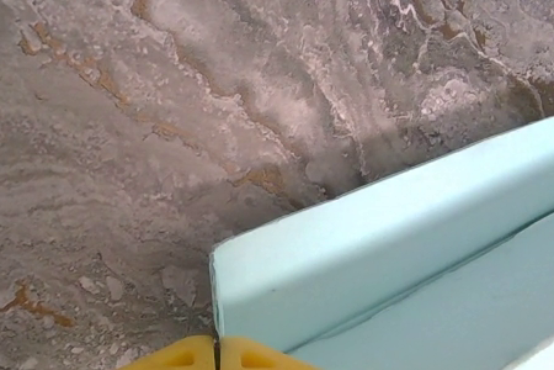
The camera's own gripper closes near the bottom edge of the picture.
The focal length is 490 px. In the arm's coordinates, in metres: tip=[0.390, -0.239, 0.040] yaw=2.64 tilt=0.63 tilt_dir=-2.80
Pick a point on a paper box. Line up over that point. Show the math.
Paper box: at (401, 244)
Where the gripper would land: (175, 334)
Error right in the image ≈ 0.063 m
Error up in the image ≈ 0.018 m
Image right, in the arm's axes = (cos(yaw), sin(yaw)) = (cos(2.64), sin(2.64)) = (-0.877, 0.481)
Image up, in the arm's axes = (-sin(yaw), cos(yaw)) = (-0.481, -0.877)
Move = error right × image right + error up × image up = 0.063 × (-0.877, 0.481) + 0.018 × (-0.481, -0.877) = (-0.064, 0.015) m
New position = tip + move = (0.390, -0.239) + (-0.064, 0.015) = (0.326, -0.224) m
Distance to move = √((-0.064)² + 0.015²) = 0.066 m
Lined up before the move (within 0.02 m)? 0.066 ≥ 0.02, so no
